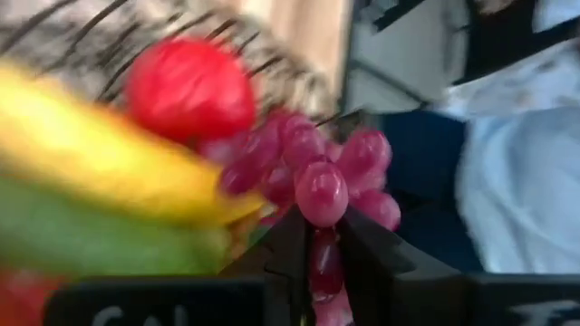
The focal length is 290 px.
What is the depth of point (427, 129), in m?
0.710
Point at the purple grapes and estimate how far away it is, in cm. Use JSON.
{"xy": [317, 181], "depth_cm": 8.2}
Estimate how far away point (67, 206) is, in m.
0.127
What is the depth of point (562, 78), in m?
1.645
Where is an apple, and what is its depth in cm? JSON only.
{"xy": [190, 86], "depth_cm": 16.0}
